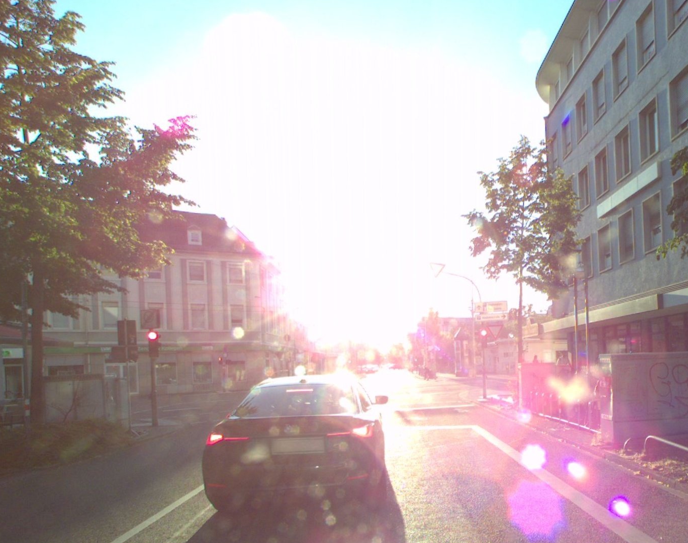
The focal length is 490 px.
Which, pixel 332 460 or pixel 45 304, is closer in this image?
pixel 332 460

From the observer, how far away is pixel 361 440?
4761mm

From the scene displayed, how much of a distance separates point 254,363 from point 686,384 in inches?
1511

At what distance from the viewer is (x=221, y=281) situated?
4371 cm

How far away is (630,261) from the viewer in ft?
53.6

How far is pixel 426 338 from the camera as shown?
59.1 metres

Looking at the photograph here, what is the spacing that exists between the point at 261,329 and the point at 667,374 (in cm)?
3818

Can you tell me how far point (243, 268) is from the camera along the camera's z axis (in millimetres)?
44509

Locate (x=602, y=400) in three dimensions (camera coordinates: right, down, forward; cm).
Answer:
(476, 228, 808)

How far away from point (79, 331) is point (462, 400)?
30.4 m

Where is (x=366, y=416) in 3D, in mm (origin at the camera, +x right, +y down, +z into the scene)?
(254, 1532, 5172)

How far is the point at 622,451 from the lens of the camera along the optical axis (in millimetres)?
6931

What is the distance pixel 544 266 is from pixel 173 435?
12379mm

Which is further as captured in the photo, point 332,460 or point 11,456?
point 11,456

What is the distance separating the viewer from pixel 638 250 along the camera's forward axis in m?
15.8

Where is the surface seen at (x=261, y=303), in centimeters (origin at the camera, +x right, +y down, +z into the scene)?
(-666, 293, 4527)

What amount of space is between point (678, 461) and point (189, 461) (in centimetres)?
801

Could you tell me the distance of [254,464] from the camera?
4616 mm

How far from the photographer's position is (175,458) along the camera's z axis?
9496 mm

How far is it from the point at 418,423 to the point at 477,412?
322cm

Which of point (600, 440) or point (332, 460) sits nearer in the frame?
point (332, 460)

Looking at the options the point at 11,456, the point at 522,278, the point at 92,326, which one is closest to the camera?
the point at 11,456

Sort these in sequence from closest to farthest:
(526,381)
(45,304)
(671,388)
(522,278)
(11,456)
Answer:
(671,388) < (11,456) < (45,304) < (526,381) < (522,278)
